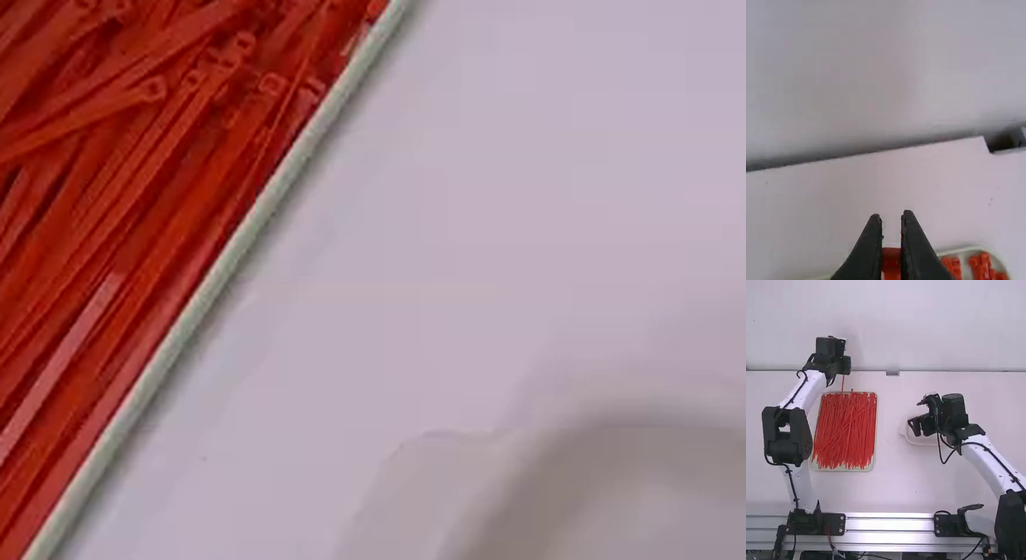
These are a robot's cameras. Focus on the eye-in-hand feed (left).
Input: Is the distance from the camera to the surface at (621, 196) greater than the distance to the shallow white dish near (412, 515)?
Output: yes
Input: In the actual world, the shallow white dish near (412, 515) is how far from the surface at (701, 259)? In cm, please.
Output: 12.3
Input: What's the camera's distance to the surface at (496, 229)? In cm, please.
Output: 30.2
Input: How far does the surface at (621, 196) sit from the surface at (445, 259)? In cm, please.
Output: 6.1
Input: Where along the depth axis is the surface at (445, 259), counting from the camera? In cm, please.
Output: 30.3
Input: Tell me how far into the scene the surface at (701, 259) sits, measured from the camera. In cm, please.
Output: 27.7
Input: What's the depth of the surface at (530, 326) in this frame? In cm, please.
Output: 28.3
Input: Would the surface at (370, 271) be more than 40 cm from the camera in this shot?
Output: no
